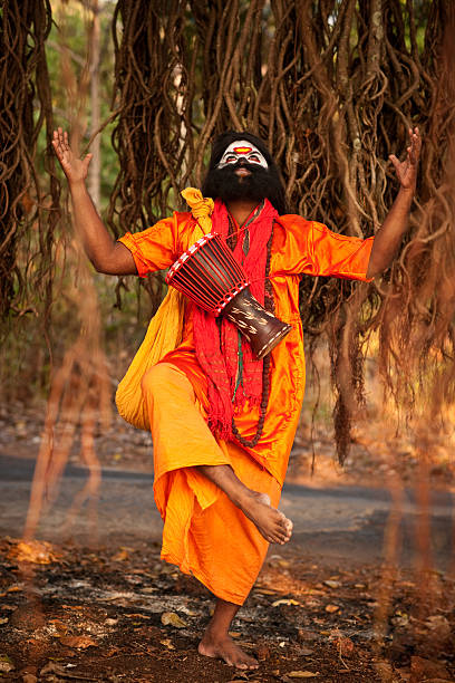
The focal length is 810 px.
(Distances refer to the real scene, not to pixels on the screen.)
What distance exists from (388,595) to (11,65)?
3.21m

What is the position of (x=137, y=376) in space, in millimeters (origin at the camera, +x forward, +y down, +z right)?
(3002, 130, -333)

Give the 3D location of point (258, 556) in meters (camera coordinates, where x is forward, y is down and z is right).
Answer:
(2.97, 0.79, 0.11)

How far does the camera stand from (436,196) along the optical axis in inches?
133

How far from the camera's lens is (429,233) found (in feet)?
11.7

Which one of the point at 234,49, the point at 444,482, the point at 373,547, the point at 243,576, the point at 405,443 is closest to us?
the point at 243,576

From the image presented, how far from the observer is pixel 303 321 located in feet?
13.8

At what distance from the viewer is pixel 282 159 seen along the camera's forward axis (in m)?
3.92

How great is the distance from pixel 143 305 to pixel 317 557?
566 cm

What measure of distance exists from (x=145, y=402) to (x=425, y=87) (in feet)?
7.17

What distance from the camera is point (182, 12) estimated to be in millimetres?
3961

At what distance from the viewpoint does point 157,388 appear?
8.96 ft

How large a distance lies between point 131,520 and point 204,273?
2711mm

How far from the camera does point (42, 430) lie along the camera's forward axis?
912 centimetres

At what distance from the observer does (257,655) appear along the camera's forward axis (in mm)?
2967

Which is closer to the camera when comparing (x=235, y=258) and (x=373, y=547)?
(x=235, y=258)

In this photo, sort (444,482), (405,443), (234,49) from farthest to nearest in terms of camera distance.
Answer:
(405,443), (444,482), (234,49)

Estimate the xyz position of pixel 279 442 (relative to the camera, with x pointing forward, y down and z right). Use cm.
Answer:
(299, 37, 19)

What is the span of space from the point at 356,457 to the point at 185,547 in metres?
5.73

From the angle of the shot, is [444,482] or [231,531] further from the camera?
[444,482]

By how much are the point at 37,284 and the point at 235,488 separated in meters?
2.09

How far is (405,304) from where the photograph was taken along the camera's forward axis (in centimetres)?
378
